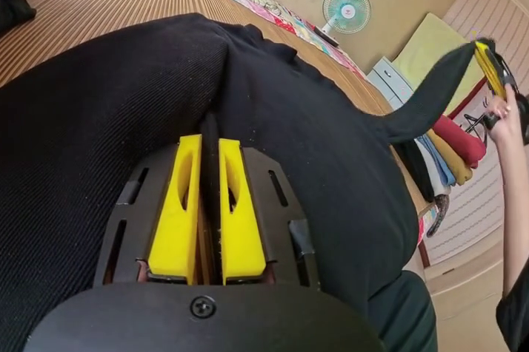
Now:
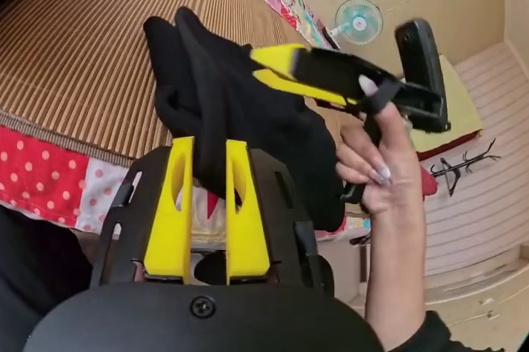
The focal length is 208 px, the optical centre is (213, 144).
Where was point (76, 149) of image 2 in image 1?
hidden
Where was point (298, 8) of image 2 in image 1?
[286, 16]
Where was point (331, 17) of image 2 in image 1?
[319, 14]
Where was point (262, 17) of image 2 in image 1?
[266, 30]
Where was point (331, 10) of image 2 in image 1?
[316, 8]
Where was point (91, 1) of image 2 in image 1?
[70, 44]
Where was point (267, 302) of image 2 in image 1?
on the gripper
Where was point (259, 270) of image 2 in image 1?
on the gripper
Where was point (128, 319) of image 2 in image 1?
on the gripper
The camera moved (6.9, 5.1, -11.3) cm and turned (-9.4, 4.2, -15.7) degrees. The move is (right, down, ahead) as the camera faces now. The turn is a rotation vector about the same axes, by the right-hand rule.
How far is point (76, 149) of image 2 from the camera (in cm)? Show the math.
In image 1: hidden, so can't triangulate
Estimated depth ≈ 22.3 cm
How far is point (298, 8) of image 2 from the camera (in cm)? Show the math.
In image 1: (286, 16)
Lens distortion: too large to triangulate
Estimated depth ≈ 132.8 cm
